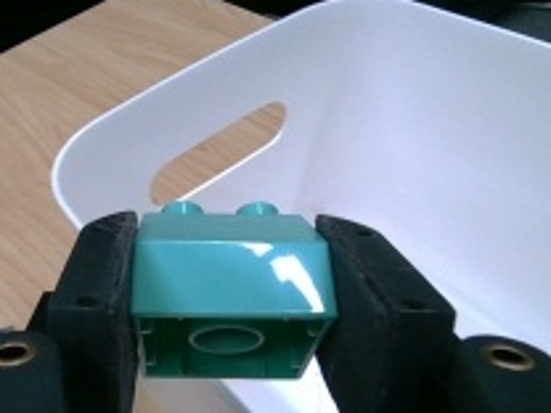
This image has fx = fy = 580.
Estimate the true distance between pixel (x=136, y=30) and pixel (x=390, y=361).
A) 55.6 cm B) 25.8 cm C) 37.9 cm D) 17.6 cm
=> A)
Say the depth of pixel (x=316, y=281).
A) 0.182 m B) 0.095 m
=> B)
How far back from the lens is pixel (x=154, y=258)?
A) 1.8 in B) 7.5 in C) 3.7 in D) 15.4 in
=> C)
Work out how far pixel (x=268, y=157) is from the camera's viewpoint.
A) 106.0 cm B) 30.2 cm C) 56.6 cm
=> B)
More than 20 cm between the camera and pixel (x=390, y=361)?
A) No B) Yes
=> A)
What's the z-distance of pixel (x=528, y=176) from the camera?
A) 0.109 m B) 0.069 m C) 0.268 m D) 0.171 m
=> C)
